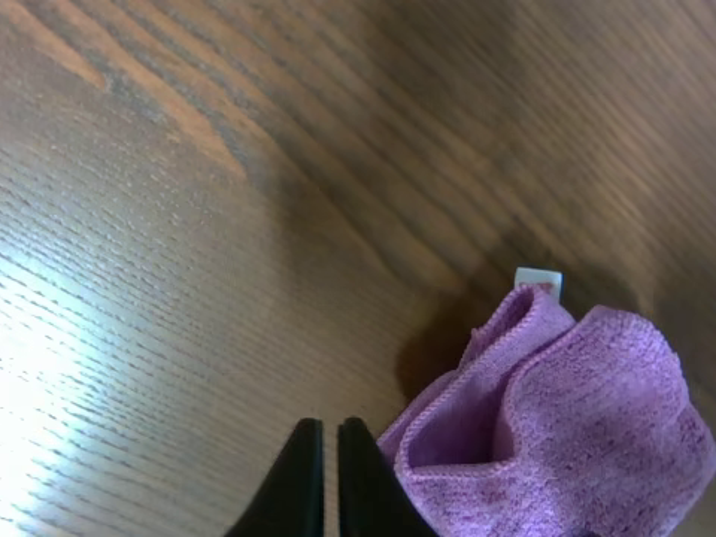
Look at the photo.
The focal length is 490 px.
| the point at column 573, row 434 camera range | 9 inches |
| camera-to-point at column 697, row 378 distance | 12 inches |
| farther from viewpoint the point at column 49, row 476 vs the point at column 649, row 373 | The point at column 649, row 373 |
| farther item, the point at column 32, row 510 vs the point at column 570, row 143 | The point at column 570, row 143 |
